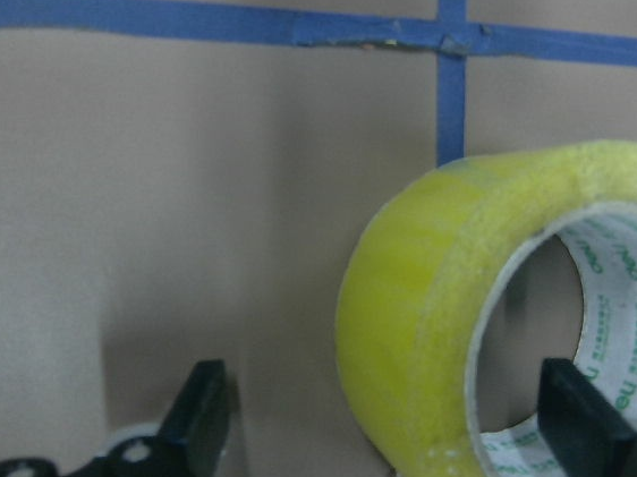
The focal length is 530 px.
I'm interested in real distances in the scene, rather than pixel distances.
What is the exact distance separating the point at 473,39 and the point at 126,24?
0.101 metres

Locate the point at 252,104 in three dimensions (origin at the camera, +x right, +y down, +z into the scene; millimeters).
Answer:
(-18, -37, 147)

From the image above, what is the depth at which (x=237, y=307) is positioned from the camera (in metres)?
0.151

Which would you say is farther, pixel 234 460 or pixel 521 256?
pixel 234 460

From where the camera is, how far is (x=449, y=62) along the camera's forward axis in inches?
6.39

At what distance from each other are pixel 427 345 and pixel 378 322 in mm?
19

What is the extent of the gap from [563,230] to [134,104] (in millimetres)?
136

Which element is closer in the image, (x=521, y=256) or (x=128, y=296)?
(x=521, y=256)

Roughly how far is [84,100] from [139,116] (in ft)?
0.044

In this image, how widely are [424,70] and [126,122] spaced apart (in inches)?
3.42

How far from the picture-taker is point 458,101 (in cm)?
16.4

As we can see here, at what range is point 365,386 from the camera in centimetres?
13.4

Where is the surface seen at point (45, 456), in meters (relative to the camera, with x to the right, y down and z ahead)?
(-0.071, 0.057, 0.140)

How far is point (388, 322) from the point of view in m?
0.125

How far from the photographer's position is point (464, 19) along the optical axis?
0.163m

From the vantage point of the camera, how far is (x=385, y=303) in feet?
0.420

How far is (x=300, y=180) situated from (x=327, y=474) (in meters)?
0.090

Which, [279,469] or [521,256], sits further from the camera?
[279,469]

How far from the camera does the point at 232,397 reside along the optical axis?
5.99 inches

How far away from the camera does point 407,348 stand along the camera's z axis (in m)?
0.116

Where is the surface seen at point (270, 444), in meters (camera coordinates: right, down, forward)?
(-0.014, 0.061, 0.156)
